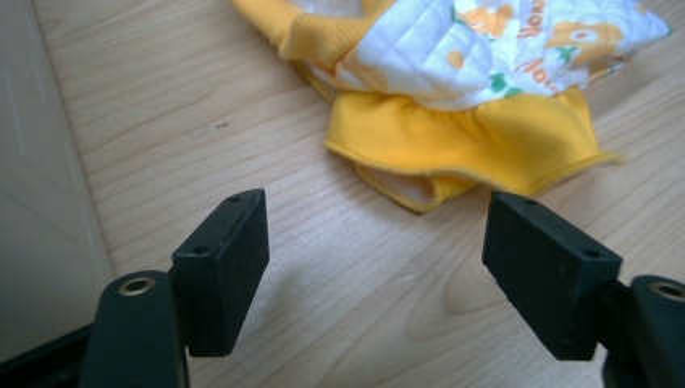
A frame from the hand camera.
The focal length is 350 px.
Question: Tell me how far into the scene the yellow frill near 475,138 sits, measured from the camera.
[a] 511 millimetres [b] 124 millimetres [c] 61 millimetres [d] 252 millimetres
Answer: [b] 124 millimetres

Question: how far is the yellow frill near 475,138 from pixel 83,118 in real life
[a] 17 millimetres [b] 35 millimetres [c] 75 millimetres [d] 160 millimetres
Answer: [d] 160 millimetres

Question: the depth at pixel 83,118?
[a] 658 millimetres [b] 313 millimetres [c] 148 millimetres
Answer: [c] 148 millimetres

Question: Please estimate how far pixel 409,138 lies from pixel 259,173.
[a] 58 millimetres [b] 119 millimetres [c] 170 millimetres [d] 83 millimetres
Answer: [a] 58 millimetres

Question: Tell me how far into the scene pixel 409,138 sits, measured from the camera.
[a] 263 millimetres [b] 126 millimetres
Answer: [b] 126 millimetres

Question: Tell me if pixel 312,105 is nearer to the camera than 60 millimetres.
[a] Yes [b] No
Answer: [b] No

